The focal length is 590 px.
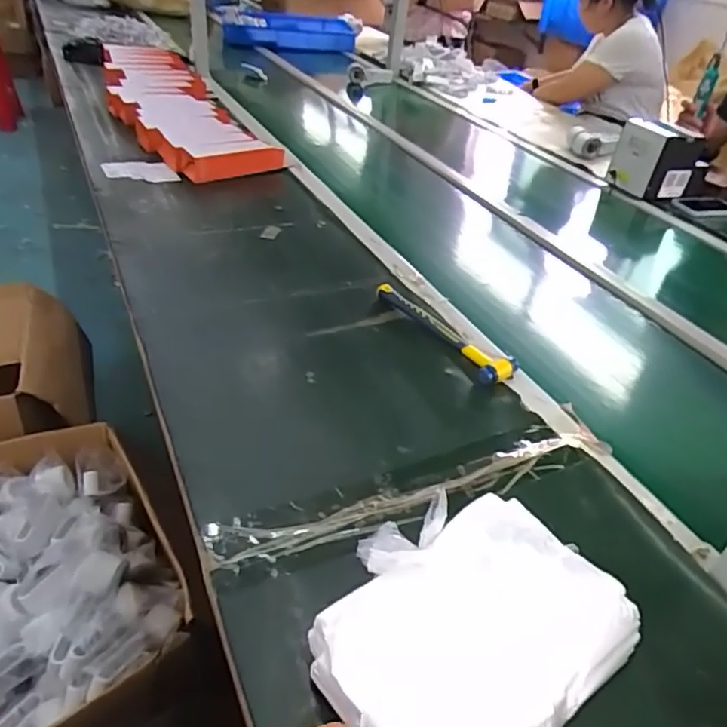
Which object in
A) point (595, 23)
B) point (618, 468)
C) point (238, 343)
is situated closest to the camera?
point (618, 468)

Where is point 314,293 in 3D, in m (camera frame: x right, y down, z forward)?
(-0.074, -0.105, 0.878)

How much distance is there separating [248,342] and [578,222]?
1.78 m

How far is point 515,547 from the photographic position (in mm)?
484

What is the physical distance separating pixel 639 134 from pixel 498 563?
1.18 m

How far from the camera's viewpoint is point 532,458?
0.62 m

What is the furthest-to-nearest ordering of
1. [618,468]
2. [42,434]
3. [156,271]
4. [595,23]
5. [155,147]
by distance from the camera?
[595,23], [155,147], [42,434], [156,271], [618,468]

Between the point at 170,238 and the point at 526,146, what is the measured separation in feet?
3.78

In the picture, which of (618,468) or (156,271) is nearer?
(618,468)

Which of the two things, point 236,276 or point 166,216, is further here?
point 166,216

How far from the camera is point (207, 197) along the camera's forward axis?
1.14 metres

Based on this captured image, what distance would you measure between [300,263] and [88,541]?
1.735 ft

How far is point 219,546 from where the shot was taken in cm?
51.1

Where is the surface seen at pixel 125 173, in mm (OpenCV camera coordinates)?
(-470, -375, 1157)

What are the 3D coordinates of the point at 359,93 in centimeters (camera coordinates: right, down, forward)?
(-1.4, -92.7, 201.2)

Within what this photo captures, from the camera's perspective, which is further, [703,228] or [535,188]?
[535,188]

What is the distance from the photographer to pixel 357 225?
107.4 centimetres

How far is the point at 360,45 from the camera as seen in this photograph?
2.43 m

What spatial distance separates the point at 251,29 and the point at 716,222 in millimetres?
1916

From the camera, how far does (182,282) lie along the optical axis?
34.92 inches

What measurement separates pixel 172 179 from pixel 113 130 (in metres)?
0.33

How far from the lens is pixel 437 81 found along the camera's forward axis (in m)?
1.98

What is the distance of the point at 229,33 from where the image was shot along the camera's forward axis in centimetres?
239.2
